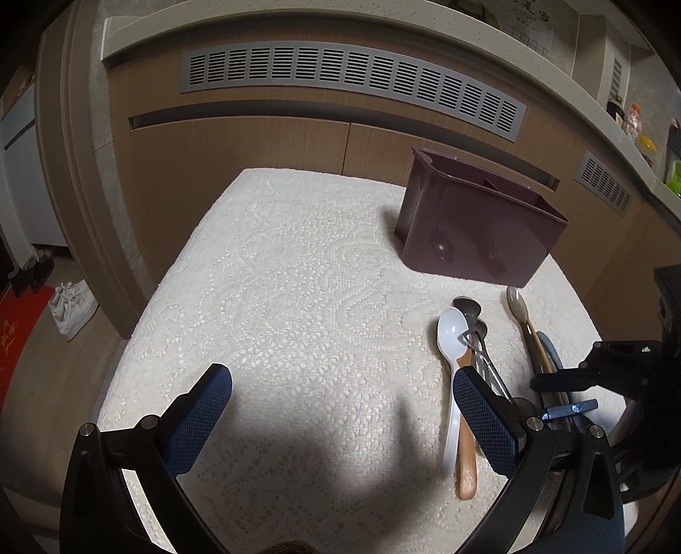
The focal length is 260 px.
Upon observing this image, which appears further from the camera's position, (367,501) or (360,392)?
(360,392)

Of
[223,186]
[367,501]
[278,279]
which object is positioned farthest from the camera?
[223,186]

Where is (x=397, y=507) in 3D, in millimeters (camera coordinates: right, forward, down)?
(32, 109, 127)

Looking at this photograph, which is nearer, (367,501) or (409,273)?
(367,501)

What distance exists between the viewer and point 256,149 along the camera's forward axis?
15.13 inches

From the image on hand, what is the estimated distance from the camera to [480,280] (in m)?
0.267

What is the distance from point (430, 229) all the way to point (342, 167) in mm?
251

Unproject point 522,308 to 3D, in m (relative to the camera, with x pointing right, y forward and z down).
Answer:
(0.192, 0.229, 0.021)

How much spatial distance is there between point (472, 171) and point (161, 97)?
1.693ft

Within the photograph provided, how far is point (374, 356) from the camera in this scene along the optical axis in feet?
0.599

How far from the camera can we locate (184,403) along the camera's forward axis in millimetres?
75

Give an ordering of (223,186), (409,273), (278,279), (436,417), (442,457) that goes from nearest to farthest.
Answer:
(442,457) < (436,417) < (278,279) < (409,273) < (223,186)

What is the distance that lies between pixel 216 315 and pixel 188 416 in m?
0.125

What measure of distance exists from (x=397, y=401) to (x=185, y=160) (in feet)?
1.670

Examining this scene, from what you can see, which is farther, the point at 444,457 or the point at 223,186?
the point at 223,186

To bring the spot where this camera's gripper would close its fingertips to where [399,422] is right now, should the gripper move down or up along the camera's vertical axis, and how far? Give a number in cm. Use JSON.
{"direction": "down", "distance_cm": 5.2}

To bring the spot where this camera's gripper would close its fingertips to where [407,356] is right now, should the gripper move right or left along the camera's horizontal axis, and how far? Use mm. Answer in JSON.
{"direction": "right", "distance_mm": 50}

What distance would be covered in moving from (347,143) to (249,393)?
0.385 metres

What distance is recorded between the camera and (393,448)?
0.136 metres

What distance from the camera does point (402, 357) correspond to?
7.31 inches

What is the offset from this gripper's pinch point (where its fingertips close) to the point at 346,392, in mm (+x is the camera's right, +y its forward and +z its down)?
(3, 30, 33)

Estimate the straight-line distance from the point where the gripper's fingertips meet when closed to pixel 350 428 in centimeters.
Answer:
5.3

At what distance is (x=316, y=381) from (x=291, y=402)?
2.2 centimetres

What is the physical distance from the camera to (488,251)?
0.777ft

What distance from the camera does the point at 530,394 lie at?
171 millimetres

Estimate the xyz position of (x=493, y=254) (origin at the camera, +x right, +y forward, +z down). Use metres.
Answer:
(0.160, 0.239, -0.035)

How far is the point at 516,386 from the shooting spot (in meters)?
0.177
